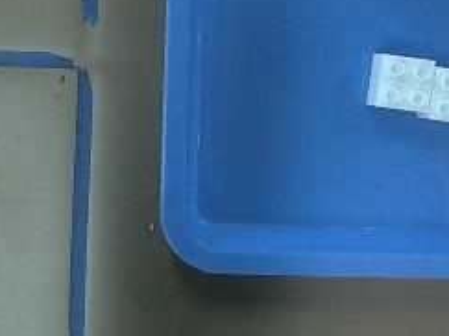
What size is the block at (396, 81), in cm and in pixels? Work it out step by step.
Physical span ≈ 3.7 cm
Endpoints: (370, 77), (432, 88)
Span in pixels = √((432 − 370)² + (88 − 77)²) = 63 px
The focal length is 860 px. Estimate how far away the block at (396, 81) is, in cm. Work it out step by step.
Depth = focal length × physical span ÷ span in pixels = 860 × 3.7 ÷ 63 = 50.5 cm
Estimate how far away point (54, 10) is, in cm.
53.3
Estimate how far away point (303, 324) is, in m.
0.547
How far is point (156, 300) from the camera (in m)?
0.545
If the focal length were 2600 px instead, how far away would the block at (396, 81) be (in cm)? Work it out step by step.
Depth = focal length × physical span ÷ span in pixels = 2600 × 3.7 ÷ 63 = 152.7 cm
